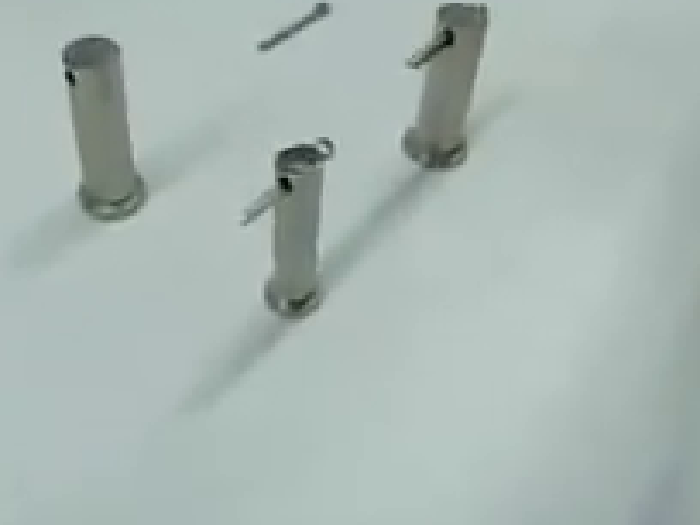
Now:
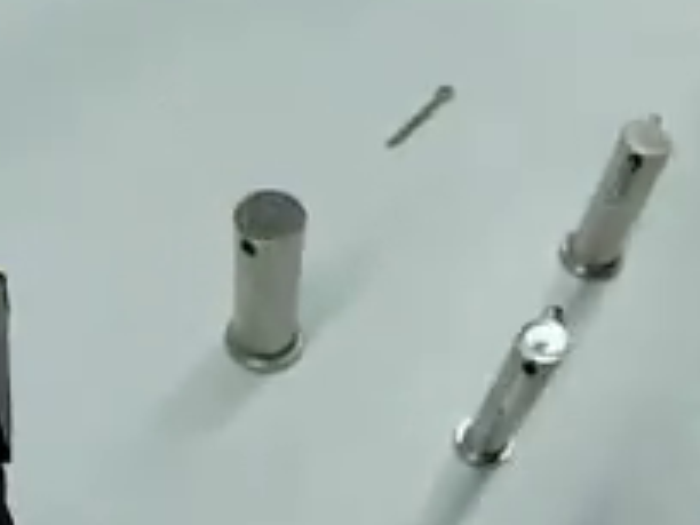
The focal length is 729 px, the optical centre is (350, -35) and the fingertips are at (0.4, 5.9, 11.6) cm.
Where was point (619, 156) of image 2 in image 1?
[436, 36]
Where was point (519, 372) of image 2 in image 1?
[278, 192]
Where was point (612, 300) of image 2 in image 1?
[452, 185]
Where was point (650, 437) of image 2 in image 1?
[469, 307]
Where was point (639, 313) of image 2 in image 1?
[477, 196]
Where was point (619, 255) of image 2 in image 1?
[460, 144]
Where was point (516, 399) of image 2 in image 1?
[290, 231]
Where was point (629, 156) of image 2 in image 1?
[443, 34]
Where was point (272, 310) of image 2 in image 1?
[105, 151]
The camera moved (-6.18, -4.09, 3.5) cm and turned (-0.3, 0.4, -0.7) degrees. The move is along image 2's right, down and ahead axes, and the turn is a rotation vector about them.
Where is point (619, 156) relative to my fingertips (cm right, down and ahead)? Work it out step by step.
Same point in image 1: (436, 36)
Lens distortion: too large to triangulate
Depth by eye ≈ 23.1 cm
Right of the camera ≈ 9.2 cm
Down from the camera ≈ 6.5 cm
Offset = (right, down, depth) - fingertips = (9.2, 6.5, 23.1) - (0.4, 5.9, 11.6) = (8.8, 0.6, 11.5) cm
Between the fingers? no
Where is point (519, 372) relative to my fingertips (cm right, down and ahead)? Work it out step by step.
Same point in image 1: (278, 192)
Lens distortion: too large to triangulate
Depth by eye ≈ 15.6 cm
Right of the camera ≈ 4.2 cm
Down from the camera ≈ 10.0 cm
Offset = (right, down, depth) - fingertips = (4.2, 10.0, 15.6) - (0.4, 5.9, 11.6) = (3.8, 4.1, 4.0) cm
Between the fingers? no
